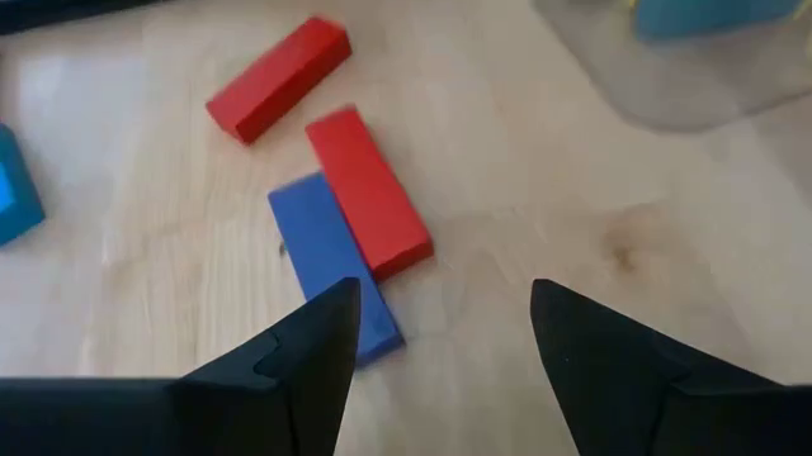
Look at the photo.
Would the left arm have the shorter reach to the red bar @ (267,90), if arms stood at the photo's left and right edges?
yes
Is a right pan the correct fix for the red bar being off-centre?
no
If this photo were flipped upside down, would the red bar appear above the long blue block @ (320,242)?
no
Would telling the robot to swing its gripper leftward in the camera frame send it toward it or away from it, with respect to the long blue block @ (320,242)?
toward it
